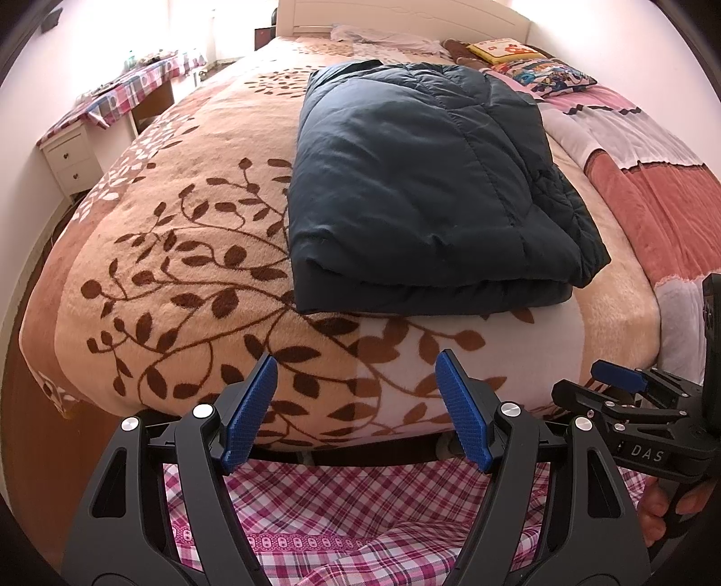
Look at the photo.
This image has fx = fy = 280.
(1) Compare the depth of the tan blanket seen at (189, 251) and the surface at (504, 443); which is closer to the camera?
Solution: The surface at (504, 443)
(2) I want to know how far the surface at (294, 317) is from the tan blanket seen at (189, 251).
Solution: 12.7 cm
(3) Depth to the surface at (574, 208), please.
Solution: 19.3 cm
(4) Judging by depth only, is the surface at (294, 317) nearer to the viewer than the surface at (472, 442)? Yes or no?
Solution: No
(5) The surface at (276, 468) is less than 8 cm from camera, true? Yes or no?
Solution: No
